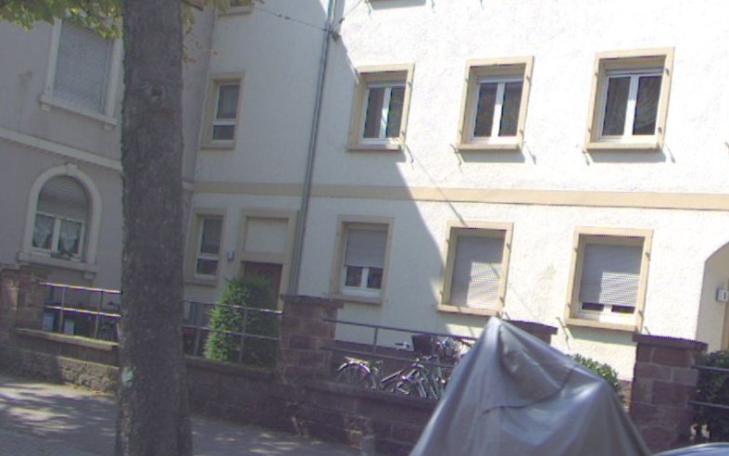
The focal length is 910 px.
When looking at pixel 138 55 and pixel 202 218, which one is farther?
pixel 202 218

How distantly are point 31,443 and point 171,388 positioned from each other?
11.4 feet

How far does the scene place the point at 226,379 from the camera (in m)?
11.8

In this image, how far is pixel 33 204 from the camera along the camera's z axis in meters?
19.3

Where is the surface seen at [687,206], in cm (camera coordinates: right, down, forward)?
(527, -38, 1447)

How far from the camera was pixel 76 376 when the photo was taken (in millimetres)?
13766

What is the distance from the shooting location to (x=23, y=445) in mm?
8696

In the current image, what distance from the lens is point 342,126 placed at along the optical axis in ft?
64.5

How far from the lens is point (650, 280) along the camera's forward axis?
14.7m

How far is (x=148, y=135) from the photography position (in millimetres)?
6379

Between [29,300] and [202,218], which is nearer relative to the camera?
[29,300]

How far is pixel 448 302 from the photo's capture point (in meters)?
17.4

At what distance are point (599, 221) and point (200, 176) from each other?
33.5 feet

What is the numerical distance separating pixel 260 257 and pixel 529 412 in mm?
16656

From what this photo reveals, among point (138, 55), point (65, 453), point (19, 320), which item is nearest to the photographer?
point (138, 55)

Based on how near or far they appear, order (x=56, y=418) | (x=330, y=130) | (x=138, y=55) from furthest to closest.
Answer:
(x=330, y=130)
(x=56, y=418)
(x=138, y=55)

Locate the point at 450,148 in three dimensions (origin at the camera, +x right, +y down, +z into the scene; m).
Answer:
(1.68, -1.45, 17.75)

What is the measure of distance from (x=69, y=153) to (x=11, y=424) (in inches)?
422

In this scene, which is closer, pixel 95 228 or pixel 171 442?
pixel 171 442

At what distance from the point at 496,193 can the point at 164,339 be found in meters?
11.5

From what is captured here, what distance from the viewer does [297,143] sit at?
66.8 ft

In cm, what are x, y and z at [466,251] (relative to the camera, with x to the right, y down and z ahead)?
(194, 42, 1737)

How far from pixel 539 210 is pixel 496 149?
58.6 inches
